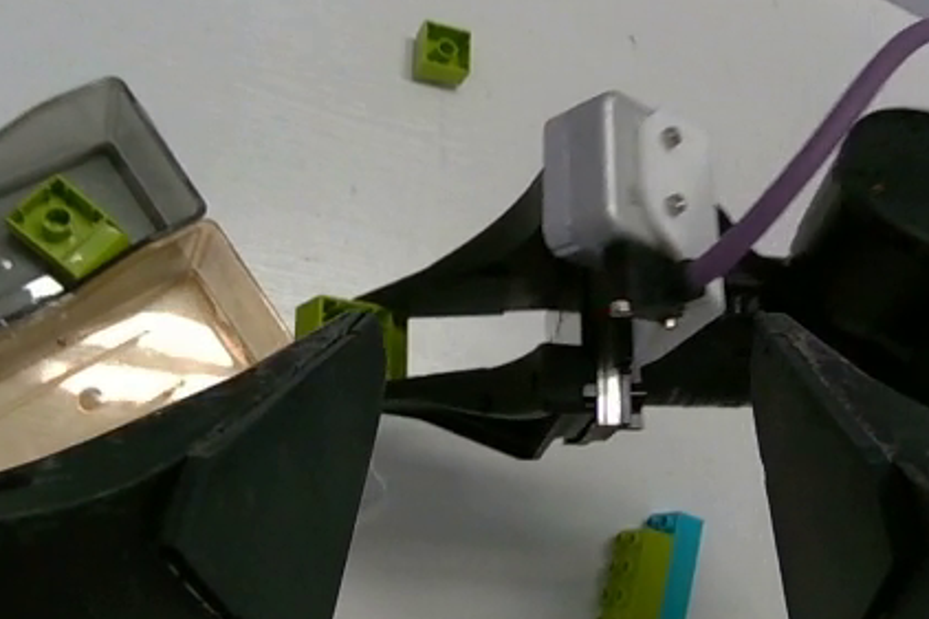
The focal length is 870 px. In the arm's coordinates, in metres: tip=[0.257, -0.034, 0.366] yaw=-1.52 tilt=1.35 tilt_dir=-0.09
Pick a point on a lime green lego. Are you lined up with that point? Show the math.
Lime green lego: at (56, 223)
Spot straight below the gripper: (224, 517)
Error right in the image ≈ -0.103 m
Error up in the image ≈ 0.131 m
Image right, in the arm's axes = (cos(yaw), sin(yaw)) = (cos(-1.52), sin(-1.52)) = (0.051, -0.999)
Image up, in the arm's axes = (-sin(yaw), cos(yaw)) = (0.999, 0.051)
Move = error right × image right + error up × image up = -0.103 × (0.051, -0.999) + 0.131 × (0.999, 0.051) = (0.126, 0.110) m
Goal = tip + move = (0.257, -0.034) + (0.126, 0.110) = (0.383, 0.076) m
Length of the move = √(0.126² + 0.110²) = 0.167 m
Lined up (within 0.02 m)? 0.167 ≥ 0.02, so no
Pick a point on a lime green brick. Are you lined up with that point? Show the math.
Lime green brick: at (443, 47)
Spot straight below the gripper: (224, 517)
Error right in the image ≈ 0.081 m
Error up in the image ≈ 0.294 m
Image right, in the arm's axes = (cos(yaw), sin(yaw)) = (cos(-1.52), sin(-1.52)) = (0.051, -0.999)
Image up, in the arm's axes = (-sin(yaw), cos(yaw)) = (0.999, 0.051)
Move = error right × image right + error up × image up = 0.081 × (0.051, -0.999) + 0.294 × (0.999, 0.051) = (0.298, -0.066) m
Goal = tip + move = (0.257, -0.034) + (0.298, -0.066) = (0.555, -0.100) m
Length of the move = √(0.298² + (-0.066)²) = 0.305 m
Lined up (within 0.02 m)? 0.305 ≥ 0.02, so no
